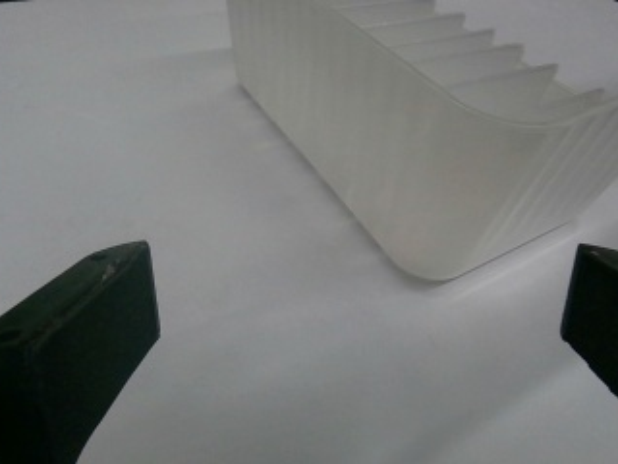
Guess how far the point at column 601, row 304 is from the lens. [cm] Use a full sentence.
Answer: In camera coordinates, the point at column 601, row 304 has a depth of 7.0 cm.
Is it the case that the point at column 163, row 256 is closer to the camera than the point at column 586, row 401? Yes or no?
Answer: No.
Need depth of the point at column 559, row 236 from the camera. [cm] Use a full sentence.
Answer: The distance between the camera and the point at column 559, row 236 comes out to 22.3 cm.
